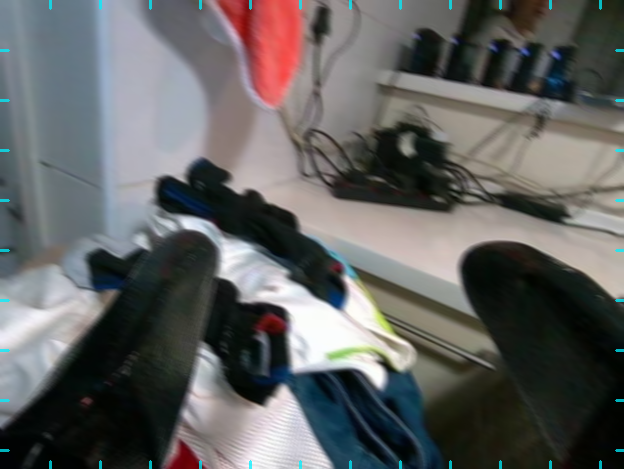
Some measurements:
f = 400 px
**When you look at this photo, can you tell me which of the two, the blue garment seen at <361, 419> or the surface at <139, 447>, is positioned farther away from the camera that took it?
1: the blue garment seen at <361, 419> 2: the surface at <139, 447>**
1

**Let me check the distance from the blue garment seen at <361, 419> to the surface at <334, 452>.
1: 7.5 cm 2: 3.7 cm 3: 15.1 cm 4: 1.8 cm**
2

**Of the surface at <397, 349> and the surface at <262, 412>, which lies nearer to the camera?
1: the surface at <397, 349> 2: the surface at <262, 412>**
2

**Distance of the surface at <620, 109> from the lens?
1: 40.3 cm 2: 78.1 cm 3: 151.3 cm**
2

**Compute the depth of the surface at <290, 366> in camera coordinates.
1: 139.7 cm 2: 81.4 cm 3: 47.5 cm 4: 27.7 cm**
4

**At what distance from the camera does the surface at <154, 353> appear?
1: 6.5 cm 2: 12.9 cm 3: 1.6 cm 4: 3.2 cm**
1

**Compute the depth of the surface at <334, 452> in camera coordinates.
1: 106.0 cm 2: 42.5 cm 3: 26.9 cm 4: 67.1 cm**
3

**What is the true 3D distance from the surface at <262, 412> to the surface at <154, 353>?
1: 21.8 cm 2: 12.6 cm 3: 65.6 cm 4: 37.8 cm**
1

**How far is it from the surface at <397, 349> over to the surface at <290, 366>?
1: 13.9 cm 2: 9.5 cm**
1

